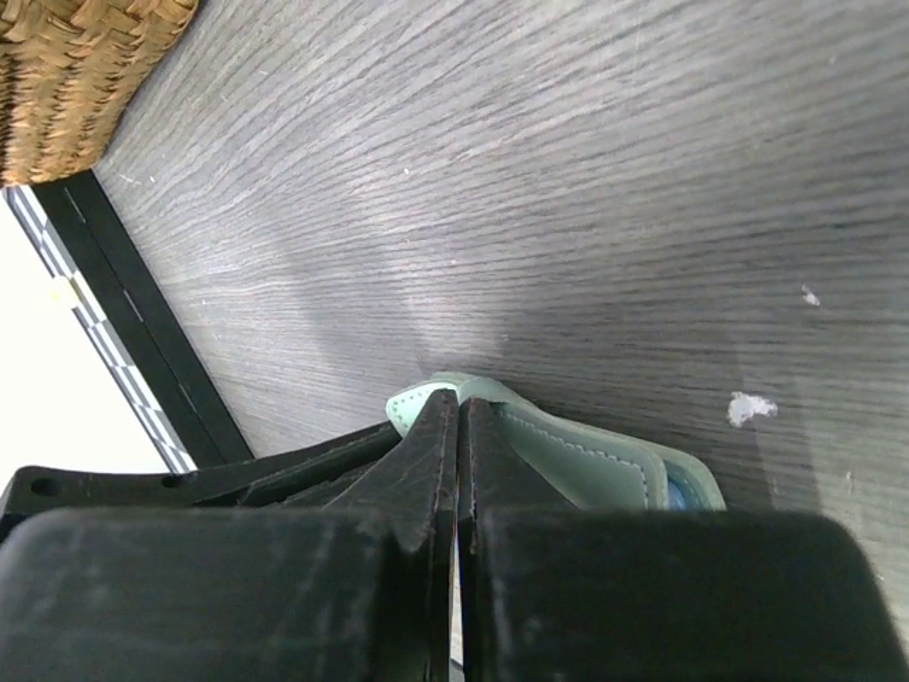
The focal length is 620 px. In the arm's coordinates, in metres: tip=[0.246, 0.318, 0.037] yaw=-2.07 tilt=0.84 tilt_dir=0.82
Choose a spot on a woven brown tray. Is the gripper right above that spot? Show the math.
Woven brown tray: pixel (31, 67)
Where the gripper would land: (523, 370)
Offset right in the picture ≈ -0.141 m
Offset up in the picture ≈ 0.058 m
Picture right, in the arm's axes = (cos(yaw), sin(yaw)) = (cos(-2.07), sin(-2.07)) = (-0.479, -0.878)
Picture up, in the arm's axes = (-sin(yaw), cos(yaw)) = (0.878, -0.479)
Move = offset right × picture right + offset up × picture up = -0.141 × (-0.479, -0.878) + 0.058 × (0.878, -0.479) = (0.118, 0.096) m
Target = tip + move = (0.246, 0.318) + (0.118, 0.096) = (0.364, 0.414) m
Length of the move = √(0.118² + 0.096²) = 0.152 m
Lined up (within 0.02 m)? 0.152 ≥ 0.02, so no
